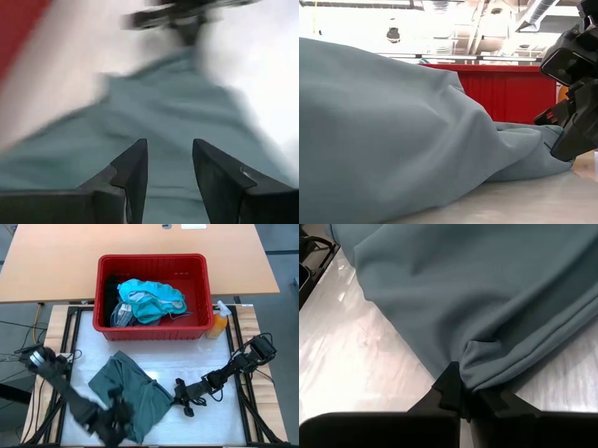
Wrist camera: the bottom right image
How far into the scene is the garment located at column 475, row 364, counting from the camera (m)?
Looks like 0.101 m.
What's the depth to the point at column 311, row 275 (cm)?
I'd estimate 22.0 cm.
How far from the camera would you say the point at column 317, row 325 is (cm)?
Maybe 18.4 cm.
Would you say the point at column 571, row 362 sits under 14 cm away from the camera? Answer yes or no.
Yes
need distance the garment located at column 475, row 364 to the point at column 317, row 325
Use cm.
Around 16.1 cm.
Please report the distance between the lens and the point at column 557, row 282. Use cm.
About 11.2 cm.
